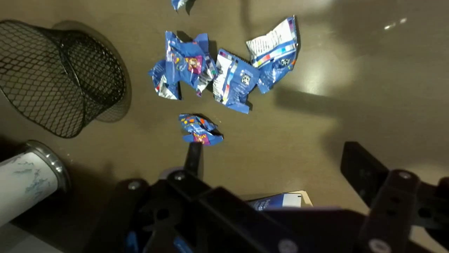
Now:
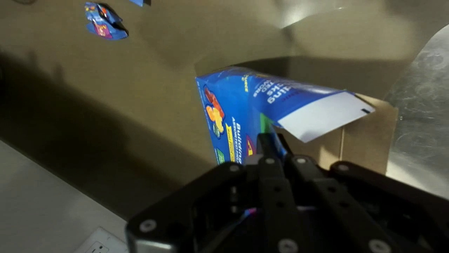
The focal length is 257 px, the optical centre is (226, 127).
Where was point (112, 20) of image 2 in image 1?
[210, 128]
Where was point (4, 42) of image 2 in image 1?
[79, 156]
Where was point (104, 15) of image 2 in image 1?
[203, 125]
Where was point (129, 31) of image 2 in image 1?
[224, 135]
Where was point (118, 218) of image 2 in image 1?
out of view
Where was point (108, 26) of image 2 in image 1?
[208, 134]
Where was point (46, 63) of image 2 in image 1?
[123, 171]
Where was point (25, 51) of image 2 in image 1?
[101, 162]
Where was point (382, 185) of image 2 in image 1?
on the gripper
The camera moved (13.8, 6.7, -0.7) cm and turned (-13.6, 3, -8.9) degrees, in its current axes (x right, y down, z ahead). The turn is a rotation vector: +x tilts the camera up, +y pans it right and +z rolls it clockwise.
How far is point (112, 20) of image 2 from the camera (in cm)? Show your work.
In image 1: (210, 128)
Lens distortion: small
Without the rotation = (210, 128) rotated by (13.6, -3, 8.9) degrees = (201, 62)
Shift in x = 201 - 112 = 89 px
Pixels from centre = 201 - 226 = -25 px
Depth = (focal length · move right - pixels from centre · move ahead) / shift = (257 · 13.8 - (-25) · (-0.7)) / 89 = (3546.6 - 17.5) / 89 = 3529.1 / 89 = 39.7 cm
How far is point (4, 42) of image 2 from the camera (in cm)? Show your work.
In image 1: (79, 156)
Lens distortion: small
Without the rotation = (79, 156) rotated by (13.6, -3, 8.9) degrees = (61, 70)
Shift in x = 61 - 4 = 57 px
Pixels from centre = 61 - 226 = -165 px
Depth = (focal length · move right - pixels from centre · move ahead) / shift = (257 · 13.8 - (-165) · (-0.7)) / 57 = (3546.6 - 115.5) / 57 = 3431.1 / 57 = 60.2 cm
